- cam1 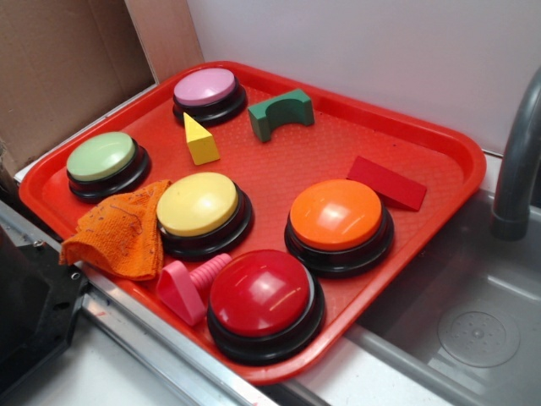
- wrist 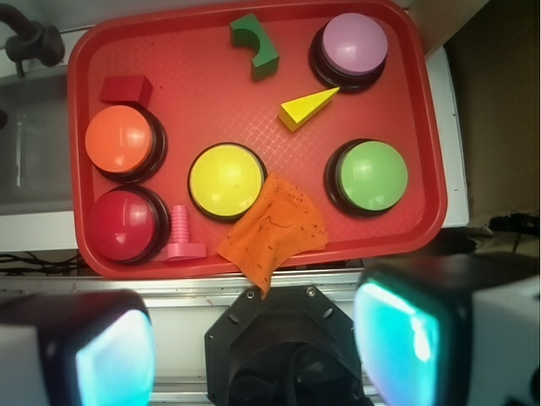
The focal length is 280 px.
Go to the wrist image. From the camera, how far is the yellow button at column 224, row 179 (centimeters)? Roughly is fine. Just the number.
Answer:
28
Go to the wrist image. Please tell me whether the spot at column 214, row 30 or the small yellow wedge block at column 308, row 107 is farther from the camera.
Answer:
spot at column 214, row 30
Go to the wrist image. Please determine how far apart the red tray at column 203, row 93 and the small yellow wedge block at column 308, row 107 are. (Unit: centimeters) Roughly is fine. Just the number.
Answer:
13
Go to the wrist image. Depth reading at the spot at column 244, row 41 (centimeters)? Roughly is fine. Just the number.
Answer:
32
